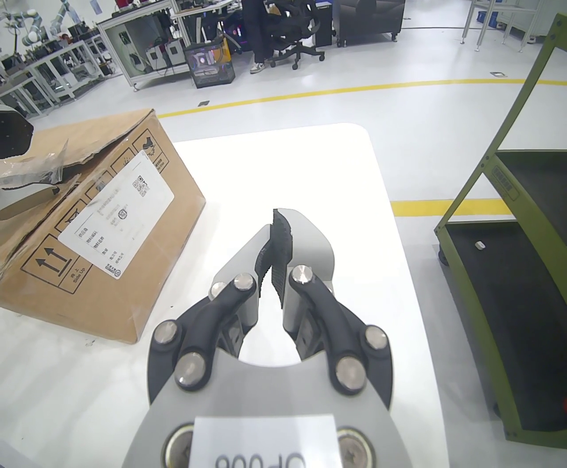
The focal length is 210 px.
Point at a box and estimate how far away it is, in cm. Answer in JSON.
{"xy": [89, 259], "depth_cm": 19.0}
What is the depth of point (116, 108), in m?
2.672
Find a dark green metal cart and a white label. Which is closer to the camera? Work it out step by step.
Dark green metal cart: pixel (487, 272), depth: about 65.7 cm
White label: pixel (113, 226), depth: about 21.1 cm
Compare the depths: 21.1 < 65.7
Answer: white label
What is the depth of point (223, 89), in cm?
235.8
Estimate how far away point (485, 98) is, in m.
1.498
